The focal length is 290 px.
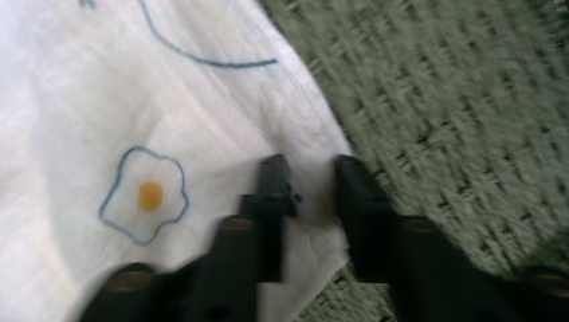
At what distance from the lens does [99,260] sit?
0.330 feet

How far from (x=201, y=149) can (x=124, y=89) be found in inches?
1.20

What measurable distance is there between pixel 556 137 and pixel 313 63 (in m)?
0.107

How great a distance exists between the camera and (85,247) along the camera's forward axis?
0.327 ft

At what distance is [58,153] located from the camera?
0.093 metres

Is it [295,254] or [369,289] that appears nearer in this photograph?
[295,254]

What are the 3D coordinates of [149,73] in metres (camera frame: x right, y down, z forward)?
(-0.042, -0.028, 0.091)

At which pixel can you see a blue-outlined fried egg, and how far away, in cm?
(144, 195), 9.8 cm

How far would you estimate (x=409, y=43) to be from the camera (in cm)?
11.0

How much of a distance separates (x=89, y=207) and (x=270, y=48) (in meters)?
0.079

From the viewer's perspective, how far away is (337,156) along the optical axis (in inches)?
3.80

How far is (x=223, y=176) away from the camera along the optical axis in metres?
0.097

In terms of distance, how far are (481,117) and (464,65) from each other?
0.022 m

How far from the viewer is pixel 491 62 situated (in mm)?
113

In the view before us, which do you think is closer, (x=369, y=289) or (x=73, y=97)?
(x=73, y=97)

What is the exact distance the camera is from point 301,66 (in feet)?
0.326

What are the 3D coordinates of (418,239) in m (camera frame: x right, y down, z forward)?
(0.030, 0.017, 0.065)
